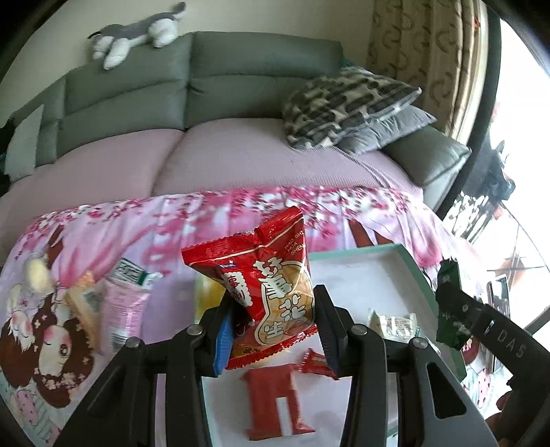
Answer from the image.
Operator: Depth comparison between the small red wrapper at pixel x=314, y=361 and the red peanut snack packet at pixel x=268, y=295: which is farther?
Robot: the small red wrapper
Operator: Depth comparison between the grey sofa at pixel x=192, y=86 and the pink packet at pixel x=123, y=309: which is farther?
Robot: the grey sofa
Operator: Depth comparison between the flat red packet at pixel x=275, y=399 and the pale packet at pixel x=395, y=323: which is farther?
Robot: the pale packet
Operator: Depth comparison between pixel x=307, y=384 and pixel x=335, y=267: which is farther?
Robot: pixel x=335, y=267
